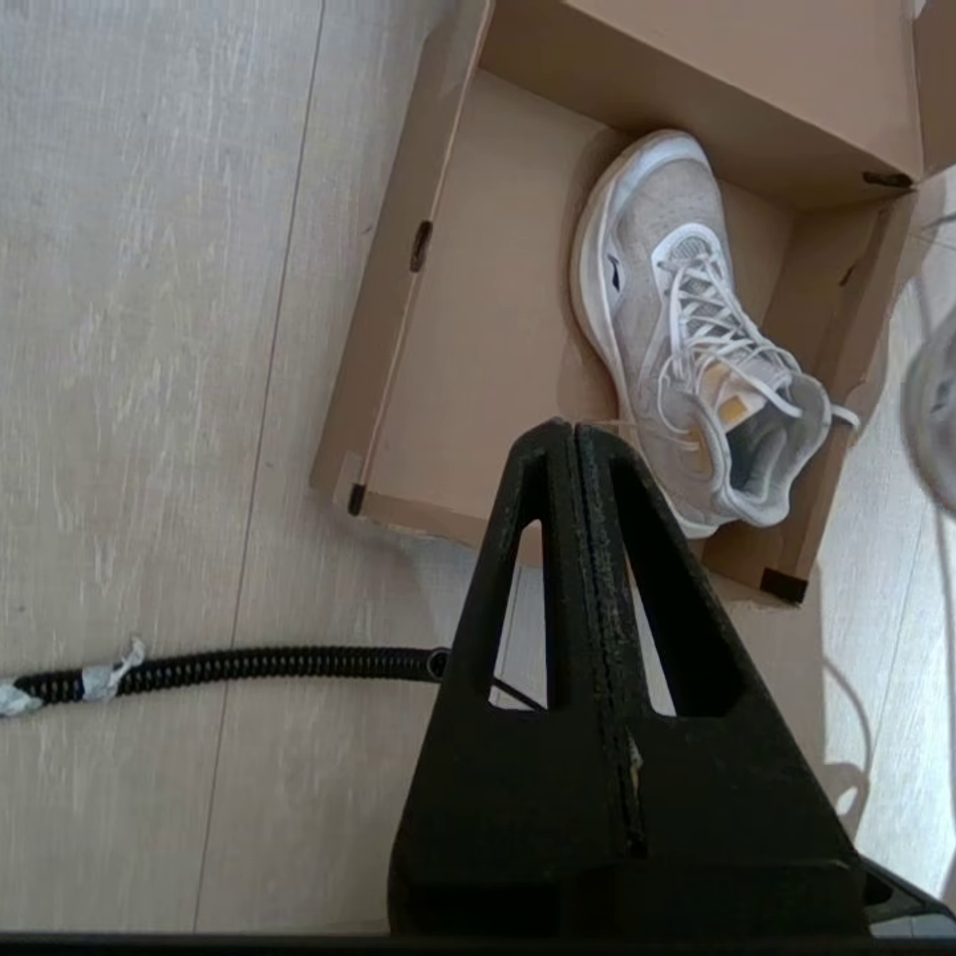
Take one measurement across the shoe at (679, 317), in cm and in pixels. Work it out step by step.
Real span ≈ 26.3 cm
Edges: (601, 178), (788, 510)
Apparent span = √((788 - 601)² + (510 - 178)²) = 381 px
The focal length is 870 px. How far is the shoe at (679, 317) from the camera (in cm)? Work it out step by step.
Distance from the camera = focal length · real span / apparent span = 870 · 26.3 / 381 = 60.1 cm
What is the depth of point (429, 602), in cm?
63.8
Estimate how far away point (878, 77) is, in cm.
59.5
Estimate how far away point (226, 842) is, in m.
0.61
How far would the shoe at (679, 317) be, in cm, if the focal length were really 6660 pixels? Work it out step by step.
Distance from the camera = focal length · real span / apparent span = 6660 · 26.3 / 381 = 459.7 cm
